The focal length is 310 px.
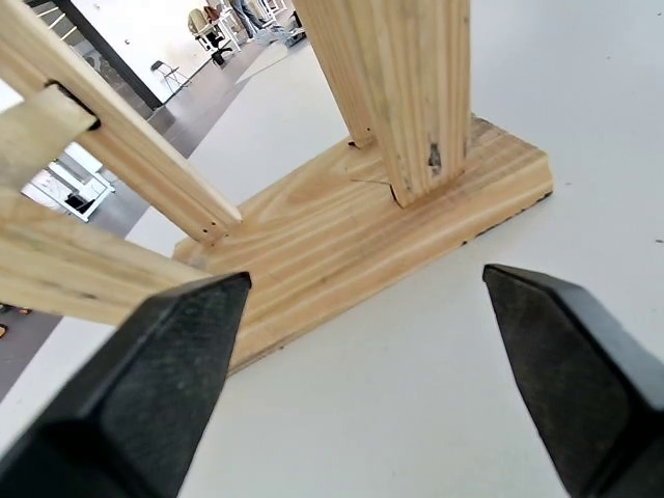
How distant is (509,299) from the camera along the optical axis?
3.31 inches

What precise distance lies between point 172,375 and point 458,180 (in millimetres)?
159

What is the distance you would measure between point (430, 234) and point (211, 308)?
117mm

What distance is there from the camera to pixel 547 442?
0.07m

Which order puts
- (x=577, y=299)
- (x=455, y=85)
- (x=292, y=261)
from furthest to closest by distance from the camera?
(x=292, y=261) → (x=455, y=85) → (x=577, y=299)

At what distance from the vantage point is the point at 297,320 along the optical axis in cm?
17.8

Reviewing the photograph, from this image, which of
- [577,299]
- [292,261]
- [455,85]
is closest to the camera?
[577,299]

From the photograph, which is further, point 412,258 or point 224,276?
point 412,258

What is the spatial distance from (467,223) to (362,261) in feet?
0.19

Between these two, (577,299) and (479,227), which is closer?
(577,299)

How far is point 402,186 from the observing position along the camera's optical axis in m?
0.16

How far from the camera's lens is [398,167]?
15.5cm

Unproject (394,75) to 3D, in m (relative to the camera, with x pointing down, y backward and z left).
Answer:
(-0.072, -0.120, -0.019)

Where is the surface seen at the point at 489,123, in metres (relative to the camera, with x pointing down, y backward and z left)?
(-0.084, -0.187, -0.085)

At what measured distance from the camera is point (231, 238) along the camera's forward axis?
24.4 cm

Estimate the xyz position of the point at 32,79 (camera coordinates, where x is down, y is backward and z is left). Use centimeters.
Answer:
(-9.4, -15.5, 15.8)

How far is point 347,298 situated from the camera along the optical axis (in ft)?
0.57

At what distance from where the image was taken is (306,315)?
0.582ft

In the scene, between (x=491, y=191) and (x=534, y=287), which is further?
(x=491, y=191)

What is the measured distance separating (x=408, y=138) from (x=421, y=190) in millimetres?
33

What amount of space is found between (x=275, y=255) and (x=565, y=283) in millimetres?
166

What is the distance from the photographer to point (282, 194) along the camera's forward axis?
0.25 metres

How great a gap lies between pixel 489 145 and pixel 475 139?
0.036 ft
